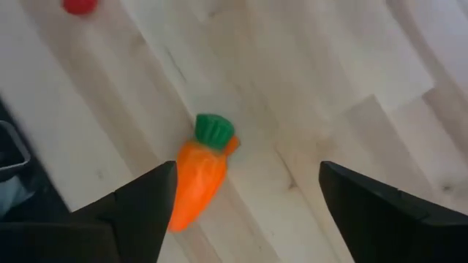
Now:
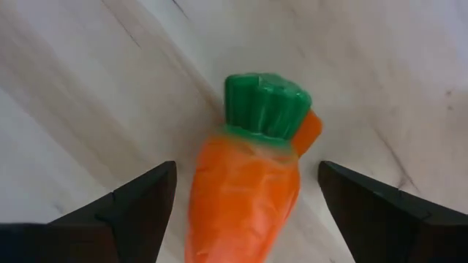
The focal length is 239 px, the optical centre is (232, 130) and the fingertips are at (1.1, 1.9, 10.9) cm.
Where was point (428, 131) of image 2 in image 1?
[306, 157]
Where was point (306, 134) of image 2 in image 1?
[231, 145]
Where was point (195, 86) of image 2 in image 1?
[183, 114]
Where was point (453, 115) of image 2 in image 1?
[319, 149]
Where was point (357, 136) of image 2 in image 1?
[266, 153]
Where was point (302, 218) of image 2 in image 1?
[231, 195]
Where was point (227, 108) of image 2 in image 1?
[195, 126]
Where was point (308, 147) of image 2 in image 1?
[232, 152]
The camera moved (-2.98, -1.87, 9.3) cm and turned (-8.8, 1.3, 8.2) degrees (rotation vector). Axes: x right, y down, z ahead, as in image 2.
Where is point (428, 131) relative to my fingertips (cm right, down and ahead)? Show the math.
In image 1: (306, 157)
Lens distortion: small
Without the rotation = (306, 157) rotated by (8.8, -1.3, -8.2) degrees = (300, 110)
Parallax in x = 300 - 428 = -128 px
Pixels from centre = 300 - 232 = 68 px
Depth = (focal length × move right - pixels from centre × move ahead) / parallax = (239 × (-2.98) - 68 × 9.3) / (-128) = (-712.22 - 632.4) / (-128) = -1344.62 / (-128) = 10.5 cm
Right of the camera = (x - centre x) × depth / focal length = (428 - 232) × 10.5 / 239 = 8.6 cm
Down from the camera = (y - centre y) × depth / focal length = (131 - 130) × 10.5 / 239 = 0.0 cm
From the fingertips = (right, down, depth) - fingertips = (8.6, 0.0, 10.5) - (1.1, 1.9, 10.9) = (7.5, -1.9, -0.4) cm
Would closing now pinch that exact spot? no
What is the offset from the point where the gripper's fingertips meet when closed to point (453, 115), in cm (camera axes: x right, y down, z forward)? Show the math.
In image 1: (319, 149)
Lens distortion: small
Without the rotation = (319, 149) rotated by (8.8, -1.3, -8.2) degrees = (312, 100)
Parallax in x = 312 - 453 = -141 px
Pixels from centre = 312 - 232 = 80 px
Depth = (focal length × move right - pixels from centre × move ahead) / parallax = (239 × (-2.98) - 80 × 9.3) / (-141) = (-712.22 - 744) / (-141) = -1456.22 / (-141) = 10.3 cm
Right of the camera = (x - centre x) × depth / focal length = (453 - 232) × 10.3 / 239 = 9.5 cm
Down from the camera = (y - centre y) × depth / focal length = (115 - 130) × 10.3 / 239 = -0.6 cm
From the fingertips = (right, down, depth) - fingertips = (9.5, -0.6, 10.3) - (1.1, 1.9, 10.9) = (8.4, -2.5, -0.6) cm
Would closing now pinch that exact spot? no
